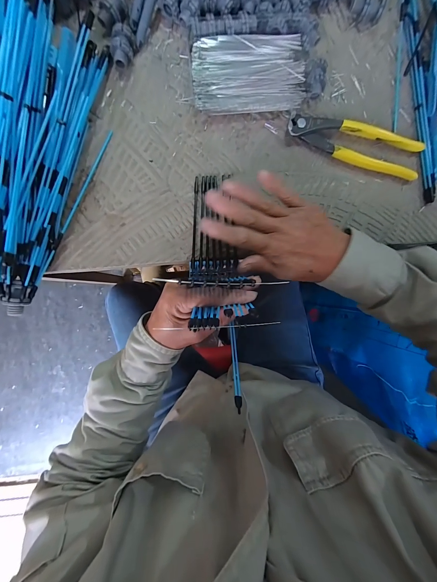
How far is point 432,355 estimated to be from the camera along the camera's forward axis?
0.251m

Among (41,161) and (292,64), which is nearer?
(41,161)

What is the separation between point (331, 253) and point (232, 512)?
233 mm

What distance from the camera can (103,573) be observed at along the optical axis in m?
0.153

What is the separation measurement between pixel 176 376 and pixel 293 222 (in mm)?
369

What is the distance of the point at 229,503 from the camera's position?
181mm

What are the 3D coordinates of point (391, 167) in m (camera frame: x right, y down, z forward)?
(0.211, -0.150, 0.292)

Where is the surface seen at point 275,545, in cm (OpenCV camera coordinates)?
(3.4, 14.9, 14.1)

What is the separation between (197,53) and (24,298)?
1.092 ft

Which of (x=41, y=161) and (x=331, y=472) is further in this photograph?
(x=41, y=161)

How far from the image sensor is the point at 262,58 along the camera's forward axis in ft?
0.915

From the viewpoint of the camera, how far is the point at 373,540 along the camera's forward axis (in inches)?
5.76

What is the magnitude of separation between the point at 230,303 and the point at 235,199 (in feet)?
0.339

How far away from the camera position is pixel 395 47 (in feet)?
0.966

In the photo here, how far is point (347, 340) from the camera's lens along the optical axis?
0.710 meters

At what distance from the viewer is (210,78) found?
10.91 inches

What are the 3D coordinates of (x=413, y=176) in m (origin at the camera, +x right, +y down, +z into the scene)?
(0.239, -0.140, 0.293)

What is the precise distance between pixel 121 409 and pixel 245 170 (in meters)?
0.307

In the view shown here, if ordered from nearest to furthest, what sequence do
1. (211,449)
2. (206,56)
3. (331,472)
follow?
(331,472) → (211,449) → (206,56)

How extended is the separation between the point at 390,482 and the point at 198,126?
1.248ft

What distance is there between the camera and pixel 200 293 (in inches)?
8.94

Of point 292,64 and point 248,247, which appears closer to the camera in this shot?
point 248,247

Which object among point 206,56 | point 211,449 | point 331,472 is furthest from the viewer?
point 206,56
